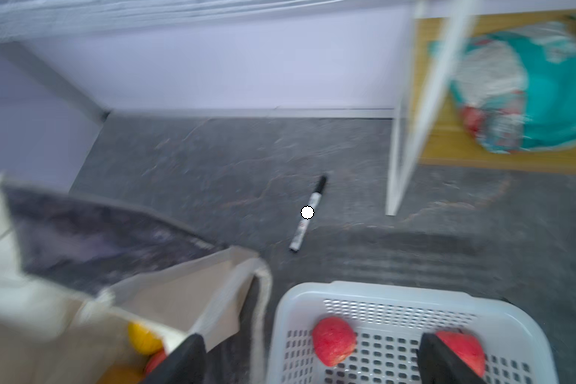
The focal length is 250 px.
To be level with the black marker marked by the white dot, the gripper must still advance 31.4 cm.
